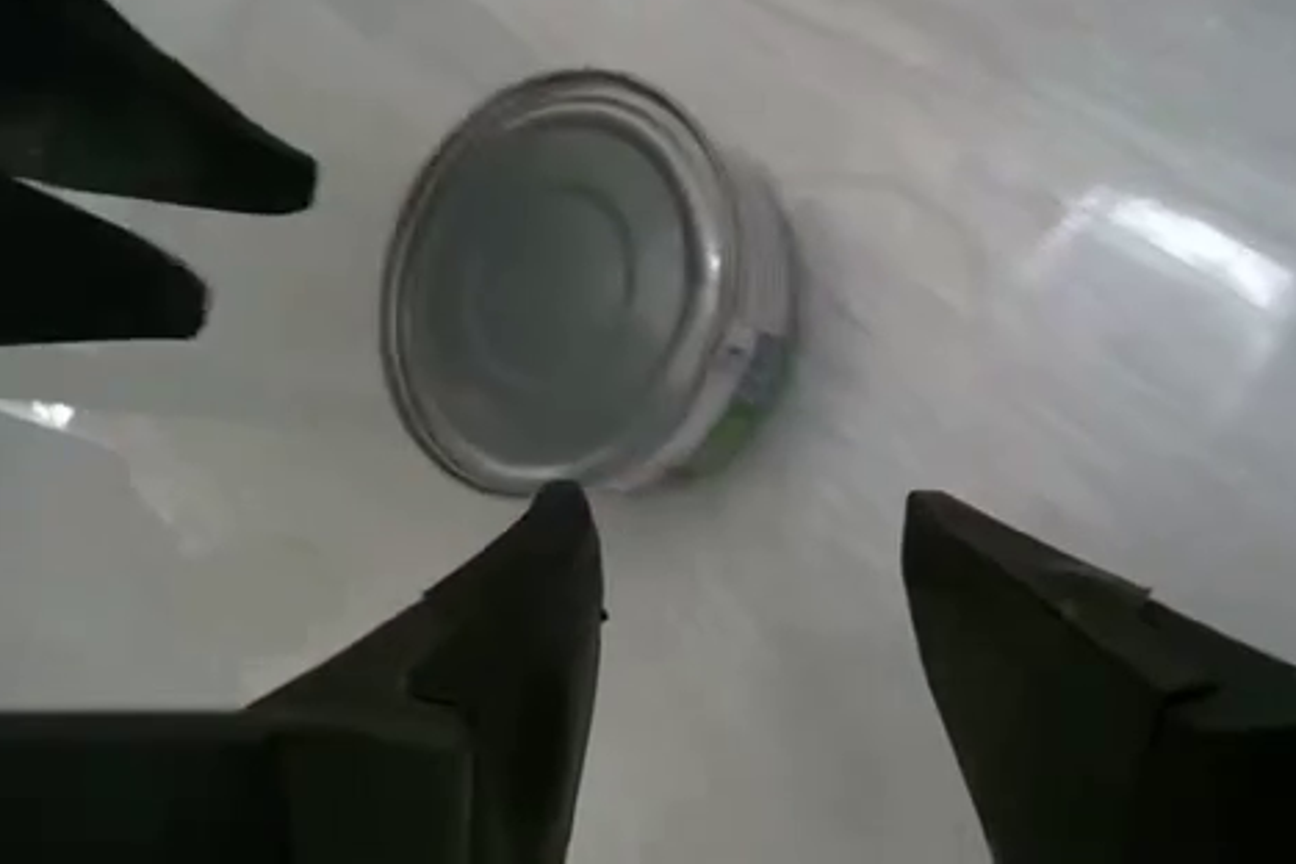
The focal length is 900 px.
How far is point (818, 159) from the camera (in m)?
0.18
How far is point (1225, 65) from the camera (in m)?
0.15
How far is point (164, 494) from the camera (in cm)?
26.4
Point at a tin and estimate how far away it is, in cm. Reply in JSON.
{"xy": [582, 278], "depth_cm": 16.3}
